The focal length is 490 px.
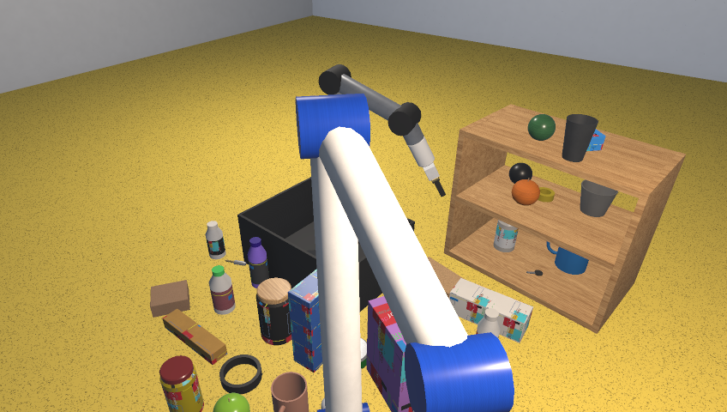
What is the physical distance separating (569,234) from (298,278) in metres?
0.710

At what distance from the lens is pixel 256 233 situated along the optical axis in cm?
135.7

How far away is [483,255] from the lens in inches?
58.70

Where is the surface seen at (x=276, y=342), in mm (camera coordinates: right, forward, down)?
(-211, 1189, 332)

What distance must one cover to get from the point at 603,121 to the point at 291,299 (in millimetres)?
2053

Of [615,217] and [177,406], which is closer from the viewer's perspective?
[177,406]

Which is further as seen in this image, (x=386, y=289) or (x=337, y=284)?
(x=337, y=284)

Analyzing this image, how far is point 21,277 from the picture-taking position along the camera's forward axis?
1399 mm

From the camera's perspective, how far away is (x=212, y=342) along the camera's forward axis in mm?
1161

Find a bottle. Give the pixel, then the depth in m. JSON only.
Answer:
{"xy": [215, 240], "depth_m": 1.447}

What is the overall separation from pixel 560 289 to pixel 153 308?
42.97 inches

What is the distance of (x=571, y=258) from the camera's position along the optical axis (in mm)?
1397

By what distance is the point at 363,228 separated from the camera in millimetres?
543

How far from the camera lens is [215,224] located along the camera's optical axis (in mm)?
1439

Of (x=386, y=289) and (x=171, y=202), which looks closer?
(x=386, y=289)

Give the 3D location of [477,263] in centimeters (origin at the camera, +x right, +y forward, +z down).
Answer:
(33.7, 145.5, 17.2)

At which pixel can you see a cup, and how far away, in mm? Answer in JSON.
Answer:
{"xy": [578, 136], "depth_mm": 1113}

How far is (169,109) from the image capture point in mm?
2514

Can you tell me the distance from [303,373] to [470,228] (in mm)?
715

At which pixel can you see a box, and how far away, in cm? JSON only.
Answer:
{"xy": [195, 336], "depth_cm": 117.6}
